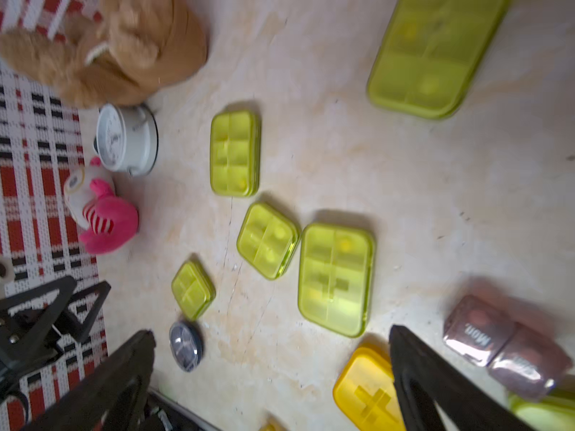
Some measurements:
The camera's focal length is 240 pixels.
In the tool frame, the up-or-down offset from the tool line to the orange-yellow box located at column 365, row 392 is 151 millimetres down.
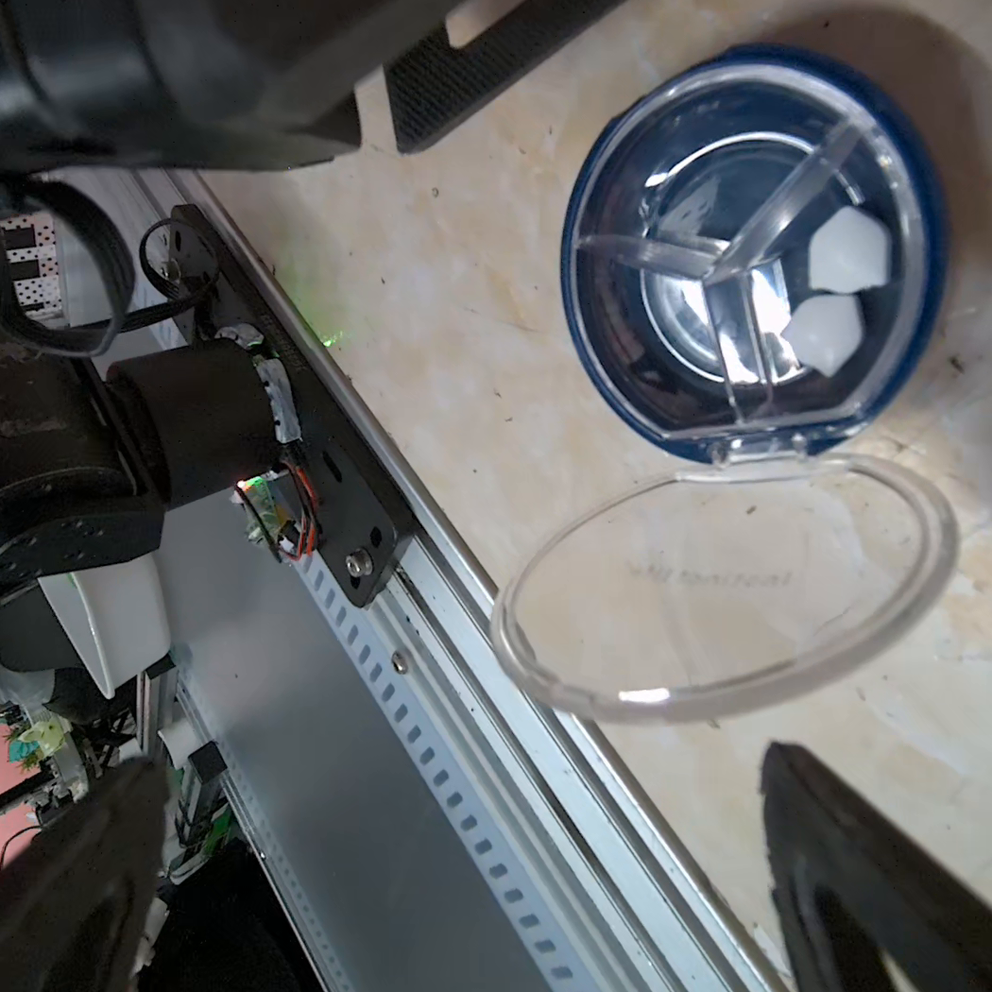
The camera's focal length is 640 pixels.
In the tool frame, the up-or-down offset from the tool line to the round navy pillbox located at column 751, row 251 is 65 millimetres up.
